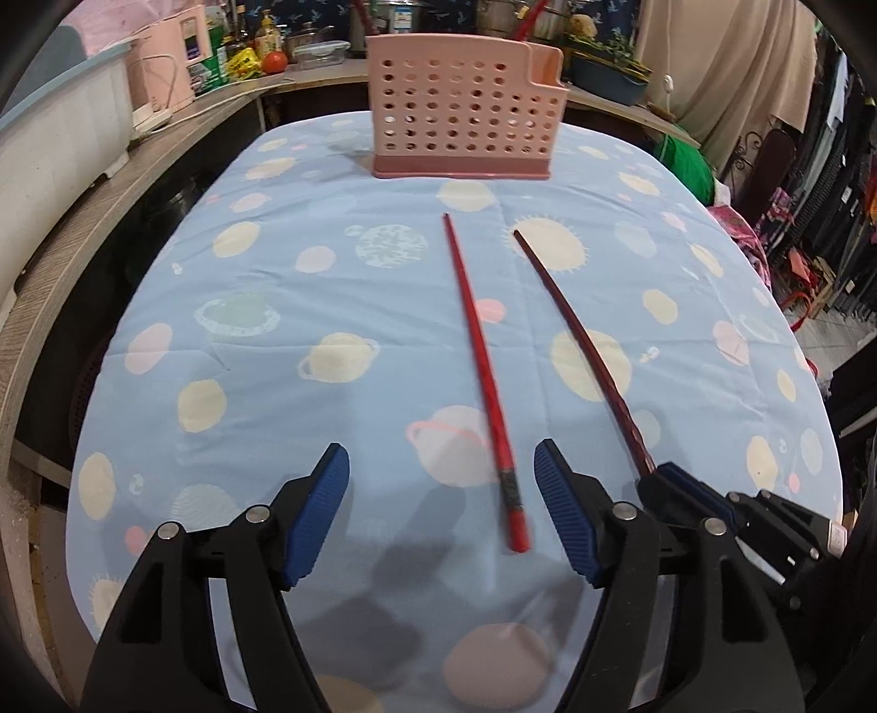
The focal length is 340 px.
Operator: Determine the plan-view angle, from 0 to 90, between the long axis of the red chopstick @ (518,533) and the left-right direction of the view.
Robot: 80°
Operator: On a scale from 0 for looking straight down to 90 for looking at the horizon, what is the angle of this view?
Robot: 32°
